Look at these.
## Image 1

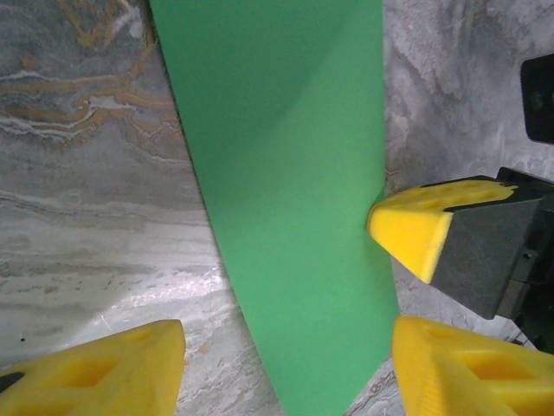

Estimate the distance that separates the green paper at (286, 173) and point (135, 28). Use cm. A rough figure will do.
It comes to 7 centimeters.
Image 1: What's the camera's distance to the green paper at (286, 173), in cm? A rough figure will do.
The green paper at (286, 173) sits about 14 centimeters away.
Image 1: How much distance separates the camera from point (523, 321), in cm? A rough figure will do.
It's 16 centimeters away.
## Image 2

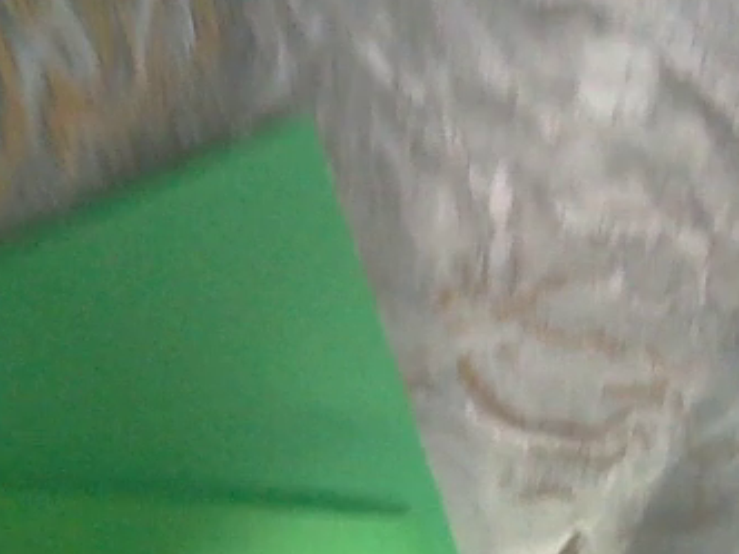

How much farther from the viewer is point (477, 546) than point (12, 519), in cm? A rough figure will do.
My estimate is 5 centimeters.
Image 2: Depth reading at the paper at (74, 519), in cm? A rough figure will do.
Approximately 10 centimeters.
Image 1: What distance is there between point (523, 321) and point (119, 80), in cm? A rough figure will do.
Best guess: 19 centimeters.
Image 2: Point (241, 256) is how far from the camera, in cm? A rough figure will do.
It's about 11 centimeters away.
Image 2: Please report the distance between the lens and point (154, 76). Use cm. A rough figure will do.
I'd say 10 centimeters.
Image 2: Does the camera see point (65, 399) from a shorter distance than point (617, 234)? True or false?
true
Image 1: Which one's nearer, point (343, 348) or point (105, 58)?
Closer: point (105, 58)
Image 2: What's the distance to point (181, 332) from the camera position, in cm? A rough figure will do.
It's roughly 11 centimeters from the lens.
